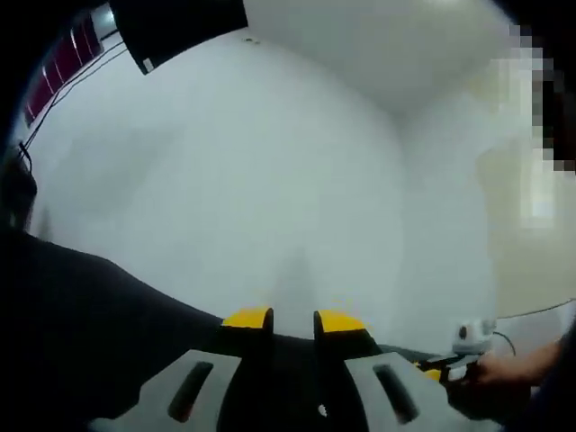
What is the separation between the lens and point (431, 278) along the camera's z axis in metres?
0.66

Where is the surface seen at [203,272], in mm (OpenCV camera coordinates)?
(-277, 156, 526)

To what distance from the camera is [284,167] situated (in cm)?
73.1

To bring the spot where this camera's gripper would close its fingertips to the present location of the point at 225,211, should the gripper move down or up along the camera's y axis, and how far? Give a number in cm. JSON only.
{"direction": "up", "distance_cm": 8.5}

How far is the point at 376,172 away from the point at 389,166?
0.15m

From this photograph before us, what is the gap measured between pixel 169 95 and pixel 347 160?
0.94m

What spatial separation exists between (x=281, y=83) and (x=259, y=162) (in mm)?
590

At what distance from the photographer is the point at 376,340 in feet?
2.26

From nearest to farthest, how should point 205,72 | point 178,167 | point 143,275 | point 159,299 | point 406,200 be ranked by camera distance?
point 159,299
point 143,275
point 178,167
point 205,72
point 406,200

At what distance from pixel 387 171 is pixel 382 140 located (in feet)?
0.81

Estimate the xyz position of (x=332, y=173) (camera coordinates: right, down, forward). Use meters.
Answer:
(0.172, -0.215, 0.818)

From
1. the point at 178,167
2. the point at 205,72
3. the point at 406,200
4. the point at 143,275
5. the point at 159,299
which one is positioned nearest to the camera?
the point at 159,299

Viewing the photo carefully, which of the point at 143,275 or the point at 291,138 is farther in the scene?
the point at 291,138

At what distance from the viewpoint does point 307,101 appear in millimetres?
901

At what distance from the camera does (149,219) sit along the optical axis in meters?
0.49

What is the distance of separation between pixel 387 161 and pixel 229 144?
35.46 inches

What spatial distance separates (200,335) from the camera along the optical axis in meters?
0.29

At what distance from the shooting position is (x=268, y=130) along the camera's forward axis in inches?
29.55

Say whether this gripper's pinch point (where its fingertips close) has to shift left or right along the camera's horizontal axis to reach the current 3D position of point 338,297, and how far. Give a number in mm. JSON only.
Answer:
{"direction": "right", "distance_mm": 174}

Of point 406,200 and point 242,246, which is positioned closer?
point 242,246

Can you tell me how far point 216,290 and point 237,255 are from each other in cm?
13.2

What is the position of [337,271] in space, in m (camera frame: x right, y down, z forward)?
(0.166, 0.191, 0.701)

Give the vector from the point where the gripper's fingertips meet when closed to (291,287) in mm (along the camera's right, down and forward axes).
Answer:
(-7, 173, 494)

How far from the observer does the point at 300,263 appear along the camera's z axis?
0.65 m

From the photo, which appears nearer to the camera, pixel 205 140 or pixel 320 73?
pixel 205 140

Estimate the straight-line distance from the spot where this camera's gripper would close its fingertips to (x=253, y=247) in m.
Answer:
0.50

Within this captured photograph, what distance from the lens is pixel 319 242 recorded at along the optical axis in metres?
0.70
